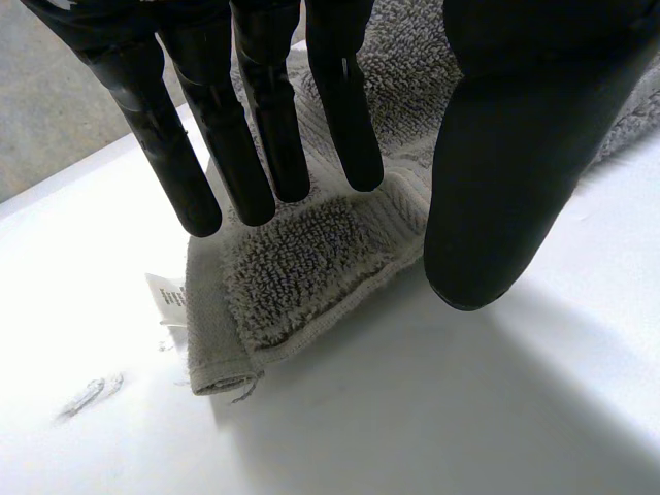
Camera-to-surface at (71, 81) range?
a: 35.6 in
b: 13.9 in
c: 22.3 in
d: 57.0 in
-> c
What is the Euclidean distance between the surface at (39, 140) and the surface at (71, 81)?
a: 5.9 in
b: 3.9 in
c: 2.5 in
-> b
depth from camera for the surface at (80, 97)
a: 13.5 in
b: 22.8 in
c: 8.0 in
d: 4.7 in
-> b
